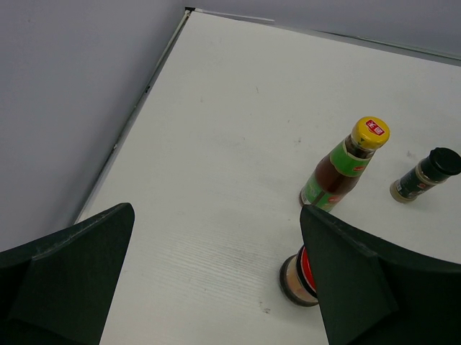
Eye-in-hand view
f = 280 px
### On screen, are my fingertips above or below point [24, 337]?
Above

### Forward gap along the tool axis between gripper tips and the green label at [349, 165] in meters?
0.115 m

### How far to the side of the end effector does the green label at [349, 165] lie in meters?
Right by 0.133 m

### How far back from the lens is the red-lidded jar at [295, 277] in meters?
0.294 m

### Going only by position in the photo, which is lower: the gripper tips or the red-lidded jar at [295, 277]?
The red-lidded jar at [295, 277]

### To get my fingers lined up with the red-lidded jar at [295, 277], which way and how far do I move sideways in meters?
Right by 0.077 m

